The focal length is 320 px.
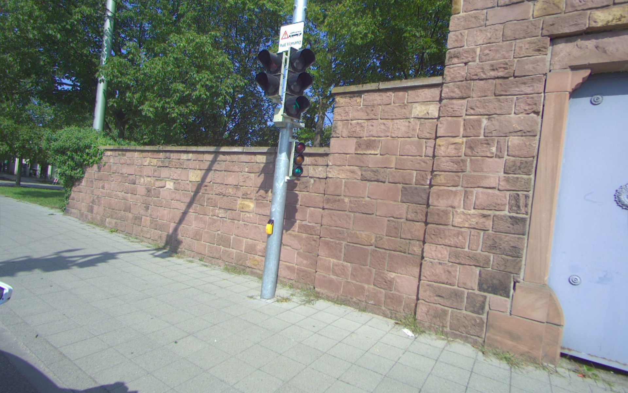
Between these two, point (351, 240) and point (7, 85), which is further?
point (7, 85)

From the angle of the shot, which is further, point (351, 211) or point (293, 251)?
point (293, 251)

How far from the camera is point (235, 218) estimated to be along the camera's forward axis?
5.74 metres

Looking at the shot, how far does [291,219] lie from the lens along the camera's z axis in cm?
510

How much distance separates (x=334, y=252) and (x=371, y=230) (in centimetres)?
62

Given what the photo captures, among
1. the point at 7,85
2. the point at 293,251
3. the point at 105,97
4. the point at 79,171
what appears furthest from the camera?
the point at 7,85

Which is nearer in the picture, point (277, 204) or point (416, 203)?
point (416, 203)

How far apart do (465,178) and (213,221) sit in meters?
4.39

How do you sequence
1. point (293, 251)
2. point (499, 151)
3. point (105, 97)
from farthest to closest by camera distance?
point (105, 97)
point (293, 251)
point (499, 151)

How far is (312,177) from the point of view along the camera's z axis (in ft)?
16.2

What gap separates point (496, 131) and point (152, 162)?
6.72 meters

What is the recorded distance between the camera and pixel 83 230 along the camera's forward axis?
7605 millimetres

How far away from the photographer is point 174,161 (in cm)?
679

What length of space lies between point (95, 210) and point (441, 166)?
8.72m

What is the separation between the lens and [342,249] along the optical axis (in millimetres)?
4527

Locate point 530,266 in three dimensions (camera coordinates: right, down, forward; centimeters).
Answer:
(224, 61, 337)

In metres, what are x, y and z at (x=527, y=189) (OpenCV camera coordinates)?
(2.20, -0.16, 3.35)

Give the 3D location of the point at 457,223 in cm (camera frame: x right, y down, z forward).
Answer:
(162, 20, 369)

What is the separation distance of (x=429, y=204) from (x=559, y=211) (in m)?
1.27

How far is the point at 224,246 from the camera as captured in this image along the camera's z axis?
229 inches

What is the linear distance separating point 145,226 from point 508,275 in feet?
23.1

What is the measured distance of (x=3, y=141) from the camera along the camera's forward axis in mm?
22028

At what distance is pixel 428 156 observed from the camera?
3951mm
